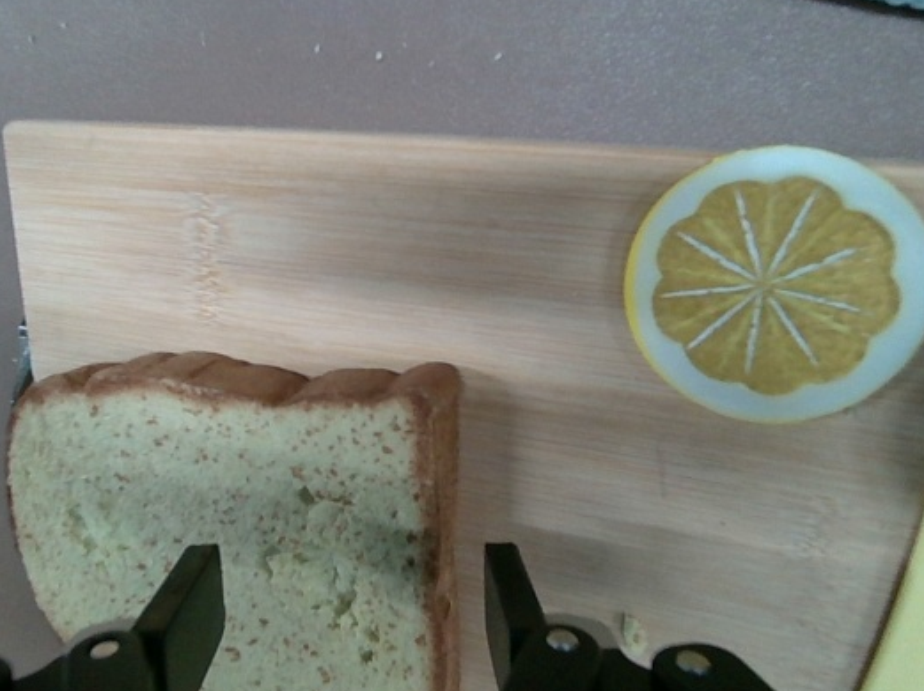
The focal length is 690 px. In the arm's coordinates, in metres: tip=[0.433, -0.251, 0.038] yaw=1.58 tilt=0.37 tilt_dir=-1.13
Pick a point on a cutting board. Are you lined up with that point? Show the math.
Cutting board: at (309, 252)
Where the gripper would land: (369, 545)
Error right in the picture ≈ -0.022 m
Error up in the picture ≈ 0.071 m
Picture right, in the arm's axes = (cos(yaw), sin(yaw)) = (cos(1.58), sin(1.58)) = (-0.009, 1.000)
Picture up, in the arm's axes = (-sin(yaw), cos(yaw)) = (-1.000, -0.009)
Move = error right × picture right + error up × picture up = -0.022 × (-0.009, 1.000) + 0.071 × (-1.000, -0.009) = (-0.071, -0.023) m
New position = tip + move = (0.433, -0.251) + (-0.071, -0.023) = (0.362, -0.274) m
Length of the move = √((-0.071)² + (-0.023)²) = 0.075 m
Lined up (within 0.02 m)? 0.075 ≥ 0.02, so no
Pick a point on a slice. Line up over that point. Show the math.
Slice: at (320, 482)
Where the gripper would land: (369, 545)
Error right in the picture ≈ -0.013 m
Error up in the picture ≈ 0.015 m
Picture right, in the arm's axes = (cos(yaw), sin(yaw)) = (cos(1.58), sin(1.58)) = (-0.009, 1.000)
Picture up, in the arm's axes = (-sin(yaw), cos(yaw)) = (-1.000, -0.009)
Move = error right × picture right + error up × picture up = -0.013 × (-0.009, 1.000) + 0.015 × (-1.000, -0.009) = (-0.015, -0.013) m
New position = tip + move = (0.433, -0.251) + (-0.015, -0.013) = (0.418, -0.264) m
Length of the move = √((-0.015)² + (-0.013)²) = 0.01985 m
Lined up before moving (within 0.02 m)? 0.01985 < 0.02, so yes
